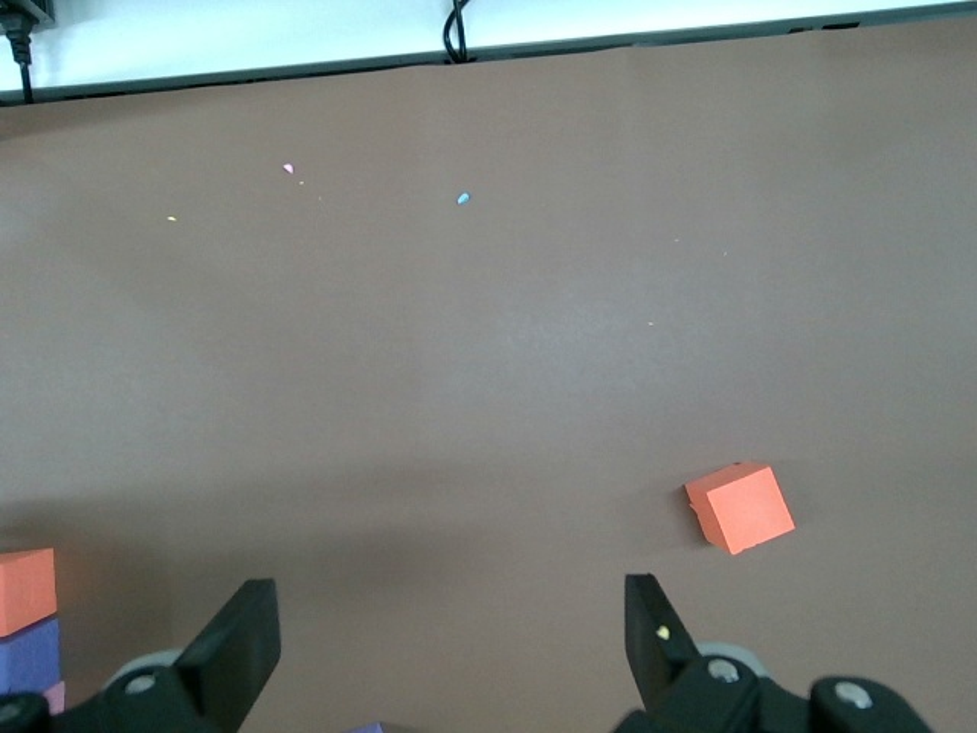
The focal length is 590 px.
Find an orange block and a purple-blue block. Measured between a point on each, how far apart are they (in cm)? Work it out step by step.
Orange block: pixel (738, 503), depth ≈ 51.1 cm
Purple-blue block: pixel (28, 652), depth ≈ 52.8 cm
Offset across the image ≈ 64.7 cm
Depth offset = 52.8 - 51.1 = 1.7 cm
Straight-line distance = √(offset across the image² + depth offset²) = √(64.7² + 1.7²) = 64.7 cm
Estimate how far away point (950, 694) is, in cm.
56.3
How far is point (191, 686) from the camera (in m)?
0.11
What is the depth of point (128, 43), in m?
0.59
